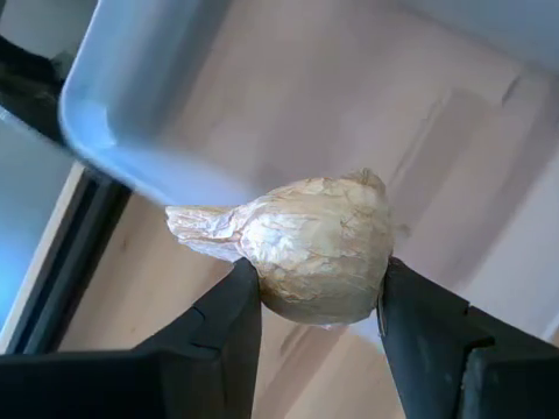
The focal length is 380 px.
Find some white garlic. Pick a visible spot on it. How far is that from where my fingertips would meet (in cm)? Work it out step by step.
Where the fingertips would meet: at (327, 274), depth: about 10.9 cm
White garlic: at (311, 233), depth: about 9.2 cm
Ahead = object depth - fingertip depth = 9.2 - 10.9 = -1.7 cm
Right of the fingertips: about -0.6 cm
Down from the fingertips: about -1.3 cm
Distance = sqrt(ahead^2 + right^2 + down^2) = sqrt((-1.7)^2 + (-0.6)^2 + (-1.3)^2) = 2.2 cm
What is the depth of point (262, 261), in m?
0.094
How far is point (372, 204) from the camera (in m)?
0.096
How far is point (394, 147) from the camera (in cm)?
17.6
